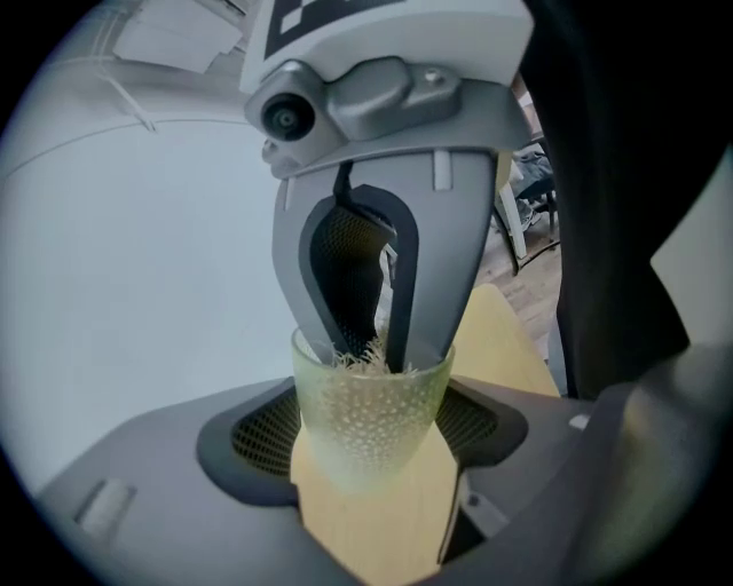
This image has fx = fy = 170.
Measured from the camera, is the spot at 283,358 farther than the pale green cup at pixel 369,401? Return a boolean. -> True
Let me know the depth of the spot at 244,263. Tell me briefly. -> About 55.7 centimeters.
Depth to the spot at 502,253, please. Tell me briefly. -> The camera is 116.6 centimeters from the spot at 502,253.
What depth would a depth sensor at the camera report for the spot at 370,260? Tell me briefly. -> Somewhere near 11.1 centimeters.
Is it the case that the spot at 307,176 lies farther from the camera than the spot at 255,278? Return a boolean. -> False
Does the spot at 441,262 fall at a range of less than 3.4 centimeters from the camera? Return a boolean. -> False
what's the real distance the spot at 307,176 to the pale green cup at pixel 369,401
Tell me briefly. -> Somewhere around 10.4 centimeters.
